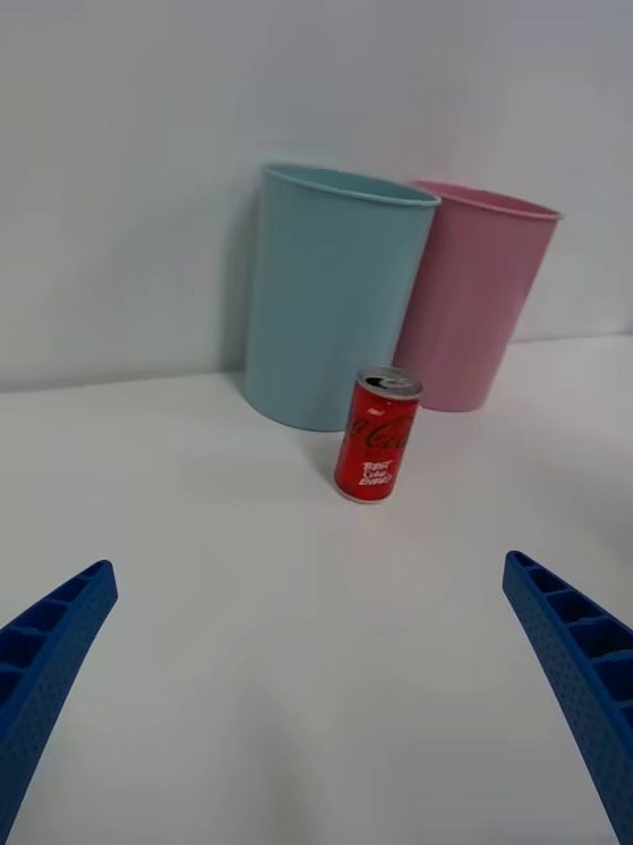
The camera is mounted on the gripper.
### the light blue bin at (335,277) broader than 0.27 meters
no

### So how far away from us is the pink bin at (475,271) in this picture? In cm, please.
52 centimeters

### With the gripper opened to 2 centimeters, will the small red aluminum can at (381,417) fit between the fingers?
no

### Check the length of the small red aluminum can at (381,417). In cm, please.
11 centimeters

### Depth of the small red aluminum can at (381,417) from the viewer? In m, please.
0.39 meters

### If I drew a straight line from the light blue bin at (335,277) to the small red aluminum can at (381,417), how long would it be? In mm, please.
133 millimeters

